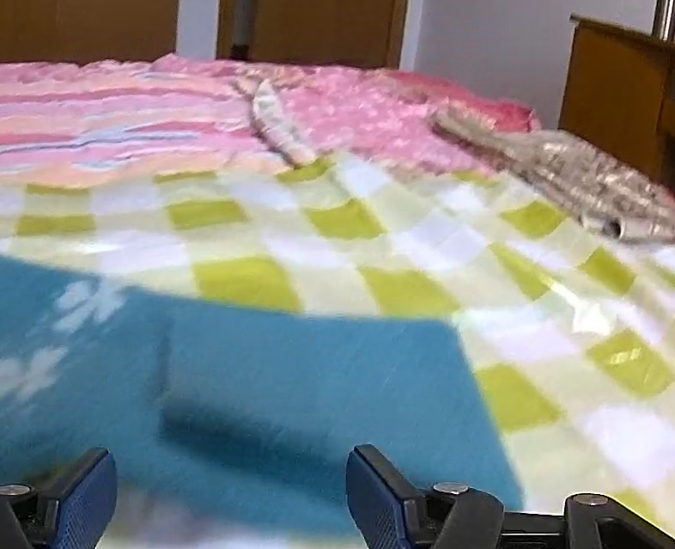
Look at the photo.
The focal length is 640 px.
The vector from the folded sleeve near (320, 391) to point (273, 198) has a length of 29.6 cm.
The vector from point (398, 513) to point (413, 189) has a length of 44.7 cm.
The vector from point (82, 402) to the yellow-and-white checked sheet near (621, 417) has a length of 26.8 cm.
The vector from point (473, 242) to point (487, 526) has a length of 39.1 cm.
